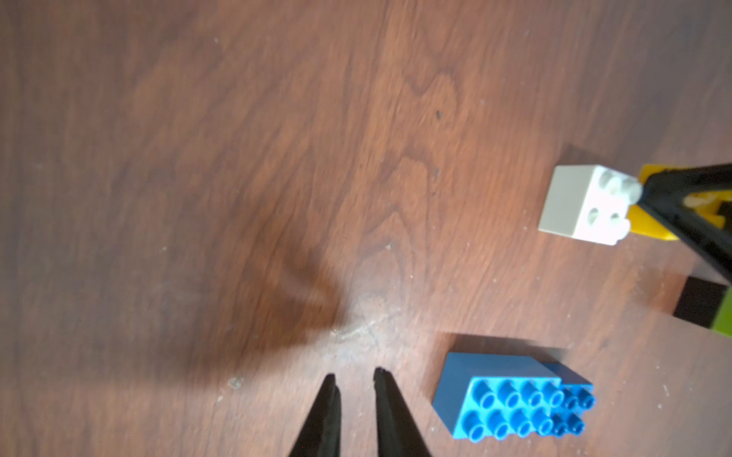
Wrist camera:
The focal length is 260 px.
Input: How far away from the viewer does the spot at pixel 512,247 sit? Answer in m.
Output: It's roughly 0.132 meters from the lens.
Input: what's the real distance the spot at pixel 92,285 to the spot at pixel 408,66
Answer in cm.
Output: That's roughly 12.8 centimeters.
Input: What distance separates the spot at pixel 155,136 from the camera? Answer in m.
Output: It's about 0.078 meters away.
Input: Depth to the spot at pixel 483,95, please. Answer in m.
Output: 0.109 meters or so.
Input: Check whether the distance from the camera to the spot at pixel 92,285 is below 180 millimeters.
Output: Yes
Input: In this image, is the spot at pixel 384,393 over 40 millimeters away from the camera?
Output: Yes
